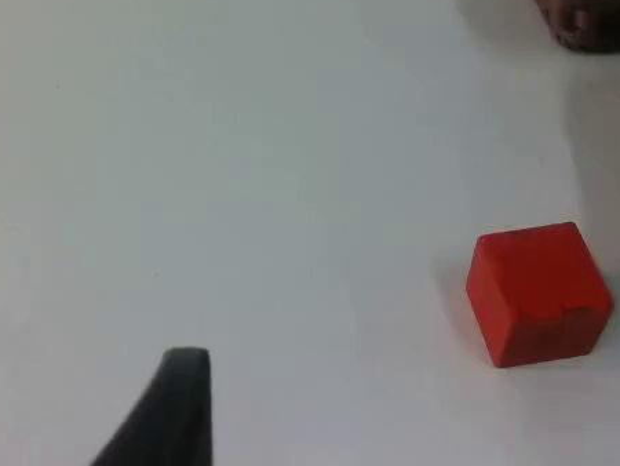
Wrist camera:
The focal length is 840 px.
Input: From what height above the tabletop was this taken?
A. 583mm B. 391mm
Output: B.
